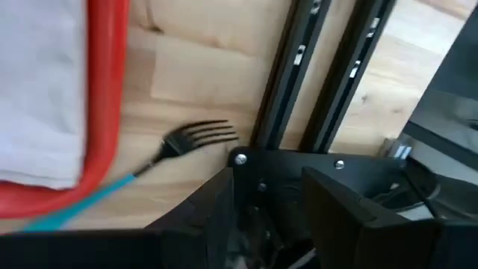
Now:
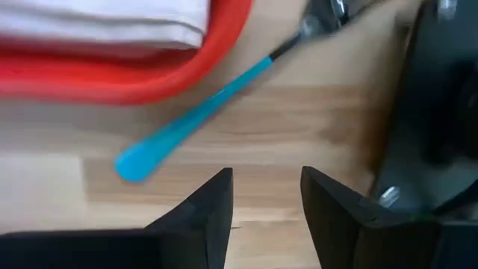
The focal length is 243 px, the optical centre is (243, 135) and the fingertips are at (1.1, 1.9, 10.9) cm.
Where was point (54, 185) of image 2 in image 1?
out of view
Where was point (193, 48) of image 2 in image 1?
[68, 189]
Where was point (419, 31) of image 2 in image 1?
[230, 165]
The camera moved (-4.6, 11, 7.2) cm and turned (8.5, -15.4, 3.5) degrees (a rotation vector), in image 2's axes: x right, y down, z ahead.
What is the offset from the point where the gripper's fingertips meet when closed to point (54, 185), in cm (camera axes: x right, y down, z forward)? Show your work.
In image 1: out of view, so can't triangulate
Depth by eye ≈ 15.4 cm
Right of the camera ≈ -12.2 cm
Down from the camera ≈ 3.2 cm
Offset = (right, down, depth) − fingertips = (-12.2, 3.2, 15.4) − (1.1, 1.9, 10.9) = (-13.3, 1.3, 4.5) cm
Between the fingers? no
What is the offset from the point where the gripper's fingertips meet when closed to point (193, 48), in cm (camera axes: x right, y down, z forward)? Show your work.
In image 1: (68, 189)
Lens distortion: small
Corrected for the turn = (68, 189) rotated by (-8.5, 15.4, -3.5) degrees = (152, 226)
Disparity in y = 226 − 48 = 178 px
Pixels from centre = 226 − 135 = 91 px
Depth = (focal length × move down − pixels from centre × move ahead) ÷ disparity = (243 × 11 − 91 × 7.2) ÷ 178 = (2673 − 655.2) ÷ 178 = 2017.8 ÷ 178 = 11.3 cm
Right of the camera = (x − centre x) × depth ÷ focal length = (193 − 243) × 11.3 ÷ 243 = -2.3 cm
Down from the camera = (y − centre y) × depth ÷ focal length = (48 − 135) × 11.3 ÷ 243 = -4.0 cm
Offset = (right, down, depth) − fingertips = (-2.3, -4.0, 11.3) − (1.1, 1.9, 10.9) = (-3.4, -5.9, 0.4) cm
Between the fingers? no
